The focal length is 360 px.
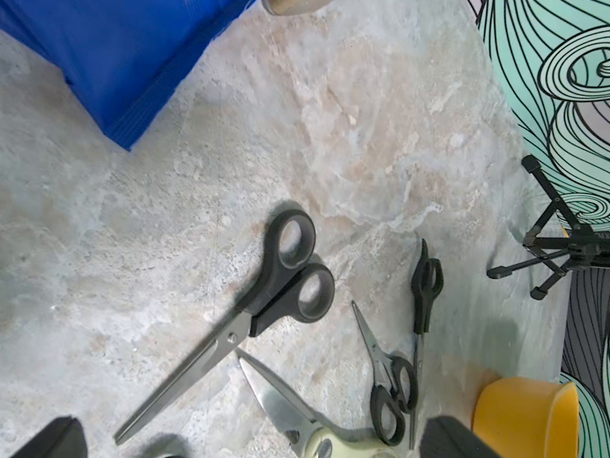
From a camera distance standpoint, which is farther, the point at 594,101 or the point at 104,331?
the point at 594,101

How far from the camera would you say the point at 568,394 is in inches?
18.44

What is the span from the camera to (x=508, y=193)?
49.8 cm

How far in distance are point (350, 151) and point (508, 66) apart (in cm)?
35.9

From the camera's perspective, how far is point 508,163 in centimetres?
49.2

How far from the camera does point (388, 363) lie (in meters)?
0.283

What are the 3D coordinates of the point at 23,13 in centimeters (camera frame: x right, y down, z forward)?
(-8.0, -5.7, 9.0)

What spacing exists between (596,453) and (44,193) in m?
0.934

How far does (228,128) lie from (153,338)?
3.90 inches

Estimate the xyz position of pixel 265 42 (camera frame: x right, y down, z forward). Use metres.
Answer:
(-0.023, -0.094, 0.192)

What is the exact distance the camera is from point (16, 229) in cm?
11.0

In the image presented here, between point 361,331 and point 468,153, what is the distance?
0.234 meters

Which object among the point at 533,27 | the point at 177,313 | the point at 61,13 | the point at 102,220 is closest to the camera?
the point at 61,13

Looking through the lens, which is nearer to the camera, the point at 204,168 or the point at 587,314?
the point at 204,168

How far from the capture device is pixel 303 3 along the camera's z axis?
186 mm

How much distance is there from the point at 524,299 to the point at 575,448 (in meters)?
0.172

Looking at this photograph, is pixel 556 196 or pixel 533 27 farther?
pixel 556 196

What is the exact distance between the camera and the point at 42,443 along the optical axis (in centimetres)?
7.4

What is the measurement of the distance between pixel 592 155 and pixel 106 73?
0.693 metres

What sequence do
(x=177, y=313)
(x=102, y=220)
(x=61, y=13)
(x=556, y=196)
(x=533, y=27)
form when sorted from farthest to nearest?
(x=556, y=196)
(x=533, y=27)
(x=177, y=313)
(x=102, y=220)
(x=61, y=13)

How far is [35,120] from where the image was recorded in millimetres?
114

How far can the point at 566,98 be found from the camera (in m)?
0.524

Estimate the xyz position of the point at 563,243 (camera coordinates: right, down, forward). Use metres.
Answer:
(0.302, 0.017, 0.477)
